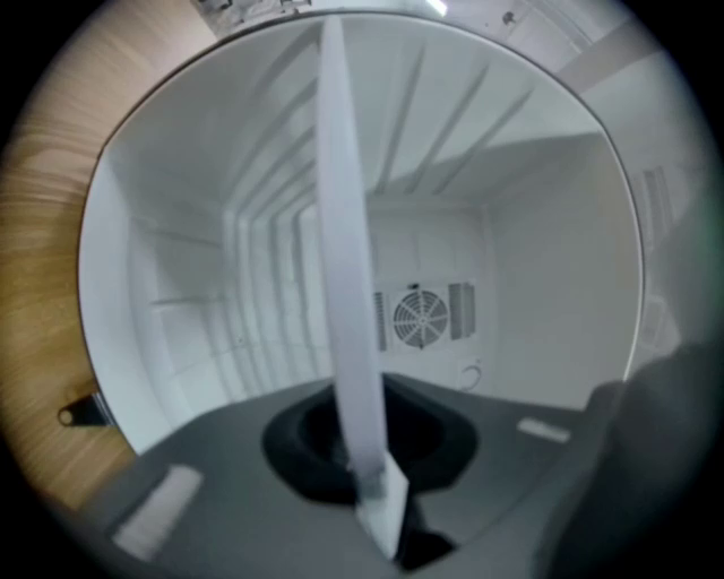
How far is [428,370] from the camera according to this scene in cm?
23.9

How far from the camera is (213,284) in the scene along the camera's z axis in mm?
155

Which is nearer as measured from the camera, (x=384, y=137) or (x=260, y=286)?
(x=384, y=137)

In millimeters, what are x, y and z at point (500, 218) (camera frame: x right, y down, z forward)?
(196, -101, 195)

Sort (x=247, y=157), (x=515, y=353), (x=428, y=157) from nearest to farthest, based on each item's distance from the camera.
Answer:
(x=247, y=157) < (x=428, y=157) < (x=515, y=353)

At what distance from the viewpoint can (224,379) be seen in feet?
0.497

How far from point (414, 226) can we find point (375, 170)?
10.4 centimetres

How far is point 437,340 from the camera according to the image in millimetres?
238

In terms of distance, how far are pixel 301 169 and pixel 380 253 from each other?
0.140 metres

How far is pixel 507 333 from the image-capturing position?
21.1cm

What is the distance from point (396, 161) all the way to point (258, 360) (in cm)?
30.2

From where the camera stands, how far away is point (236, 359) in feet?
0.584

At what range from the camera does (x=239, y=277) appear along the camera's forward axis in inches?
7.79

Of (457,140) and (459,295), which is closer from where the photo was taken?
(457,140)

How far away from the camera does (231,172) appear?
0.370ft

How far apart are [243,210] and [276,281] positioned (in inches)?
4.07

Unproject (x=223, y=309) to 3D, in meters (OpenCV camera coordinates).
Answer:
(-0.165, 0.024, 0.168)
